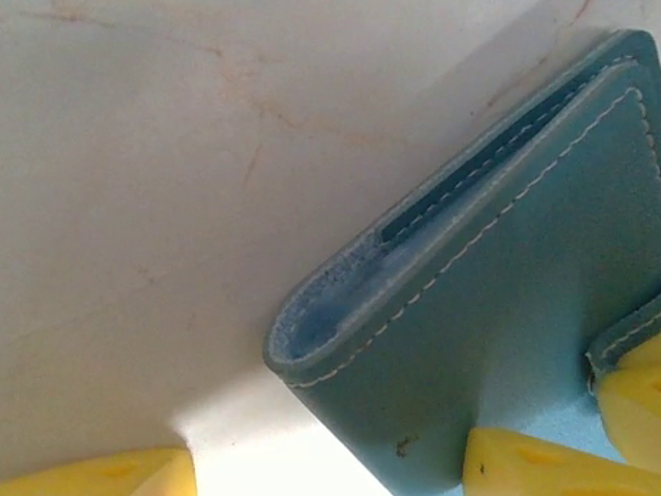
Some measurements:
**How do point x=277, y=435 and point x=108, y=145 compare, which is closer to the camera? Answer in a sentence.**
In the comparison between point x=277, y=435 and point x=108, y=145, the closer to the camera is point x=108, y=145.

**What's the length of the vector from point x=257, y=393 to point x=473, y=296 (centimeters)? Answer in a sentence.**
As the crow flies, point x=257, y=393 to point x=473, y=296 is 3.8 centimetres.

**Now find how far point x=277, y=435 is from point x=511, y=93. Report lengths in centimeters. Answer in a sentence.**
The 3D distance between point x=511, y=93 and point x=277, y=435 comes to 6.9 centimetres.

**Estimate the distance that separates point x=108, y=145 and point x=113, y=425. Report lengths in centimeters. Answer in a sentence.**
The vector from point x=108, y=145 to point x=113, y=425 has a length of 4.1 centimetres.

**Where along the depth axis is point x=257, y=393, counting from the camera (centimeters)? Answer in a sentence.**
Measured from the camera, point x=257, y=393 is 9.1 centimetres away.

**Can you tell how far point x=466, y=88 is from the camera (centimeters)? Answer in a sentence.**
As far as I can tell, point x=466, y=88 is 8.8 centimetres from the camera.

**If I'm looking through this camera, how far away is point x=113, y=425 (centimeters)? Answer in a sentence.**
Point x=113, y=425 sits 8.2 centimetres from the camera.

